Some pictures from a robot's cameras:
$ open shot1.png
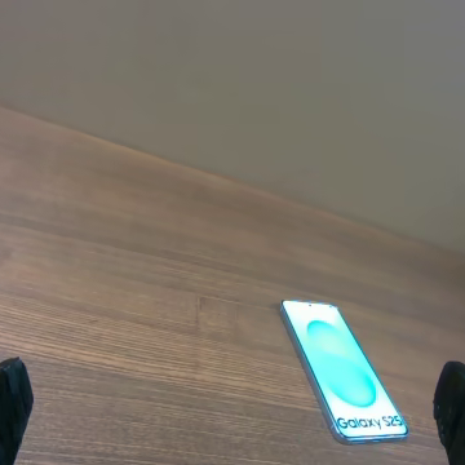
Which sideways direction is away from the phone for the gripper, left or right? left
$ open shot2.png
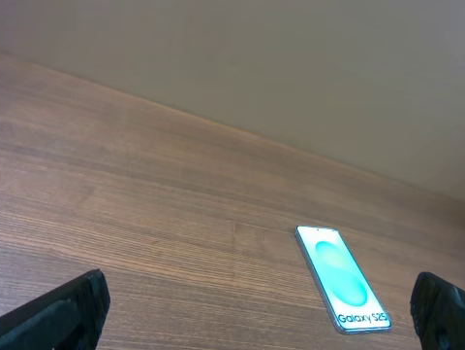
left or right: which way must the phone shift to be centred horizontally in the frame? left
